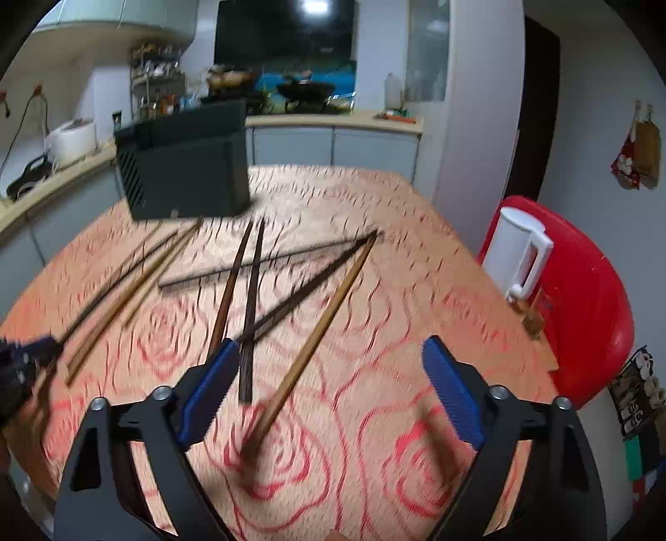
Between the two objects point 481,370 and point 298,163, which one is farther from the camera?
point 298,163

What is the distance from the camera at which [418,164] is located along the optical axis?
1024 millimetres

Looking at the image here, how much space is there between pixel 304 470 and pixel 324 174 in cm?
51.0

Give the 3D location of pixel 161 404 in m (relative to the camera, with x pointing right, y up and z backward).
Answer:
(-0.054, -0.042, -0.061)

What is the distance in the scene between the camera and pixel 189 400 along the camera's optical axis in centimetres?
6.6

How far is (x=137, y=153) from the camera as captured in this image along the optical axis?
0.26m

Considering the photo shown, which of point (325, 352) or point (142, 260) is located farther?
point (142, 260)

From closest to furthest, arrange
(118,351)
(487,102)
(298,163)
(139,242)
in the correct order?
(118,351), (139,242), (487,102), (298,163)

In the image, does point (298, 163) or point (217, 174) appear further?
point (298, 163)

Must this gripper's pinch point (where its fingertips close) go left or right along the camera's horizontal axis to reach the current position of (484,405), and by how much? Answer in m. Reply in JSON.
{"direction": "right", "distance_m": 0.048}

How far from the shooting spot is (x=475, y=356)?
0.17 metres

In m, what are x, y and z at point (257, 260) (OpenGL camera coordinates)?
(-0.073, 0.012, -0.249)

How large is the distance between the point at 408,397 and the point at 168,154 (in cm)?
37.8

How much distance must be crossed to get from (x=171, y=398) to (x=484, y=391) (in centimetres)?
10.4

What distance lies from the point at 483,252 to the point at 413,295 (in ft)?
2.34

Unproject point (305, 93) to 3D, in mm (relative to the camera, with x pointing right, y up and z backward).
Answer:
(-126, 882, -1031)

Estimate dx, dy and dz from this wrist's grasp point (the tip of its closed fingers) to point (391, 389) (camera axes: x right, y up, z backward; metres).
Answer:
(0.038, -0.038, -0.019)

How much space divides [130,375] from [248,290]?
12.7 cm

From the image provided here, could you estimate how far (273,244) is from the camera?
0.28 meters

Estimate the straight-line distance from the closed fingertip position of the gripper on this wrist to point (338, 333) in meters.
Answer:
0.06

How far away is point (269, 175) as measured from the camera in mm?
503

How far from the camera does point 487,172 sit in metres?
0.79

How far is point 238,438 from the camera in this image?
116 millimetres

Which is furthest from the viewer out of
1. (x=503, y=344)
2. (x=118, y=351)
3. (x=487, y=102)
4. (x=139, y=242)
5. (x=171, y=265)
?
(x=487, y=102)

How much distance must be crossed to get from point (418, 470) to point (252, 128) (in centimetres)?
122.8

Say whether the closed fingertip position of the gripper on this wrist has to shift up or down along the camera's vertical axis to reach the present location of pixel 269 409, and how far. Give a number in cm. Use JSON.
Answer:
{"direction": "down", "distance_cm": 4.4}

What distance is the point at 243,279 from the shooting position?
0.749ft
